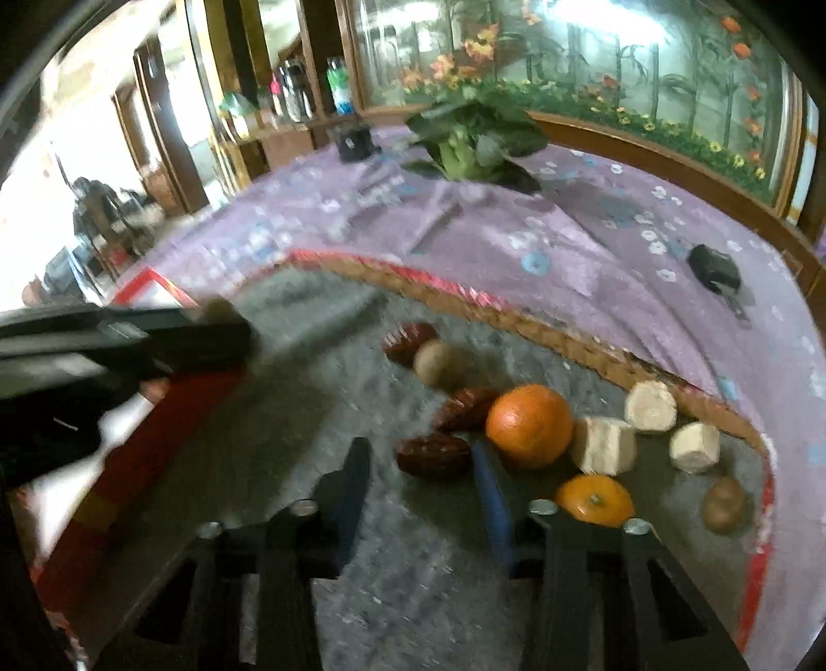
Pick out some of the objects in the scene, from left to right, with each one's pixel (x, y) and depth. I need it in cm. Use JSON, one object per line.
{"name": "dried red date", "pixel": [400, 346], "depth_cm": 15.1}
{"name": "dried red date", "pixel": [436, 456], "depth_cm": 11.9}
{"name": "dried red date", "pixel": [468, 410], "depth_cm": 12.8}
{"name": "green leafy vegetable", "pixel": [473, 140], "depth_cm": 25.3}
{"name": "small orange", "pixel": [531, 425], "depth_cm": 10.5}
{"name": "small orange", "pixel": [599, 499], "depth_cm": 8.8}
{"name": "white cylindrical piece", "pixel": [603, 445], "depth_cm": 10.2}
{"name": "white cylindrical piece", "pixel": [650, 407], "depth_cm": 11.5}

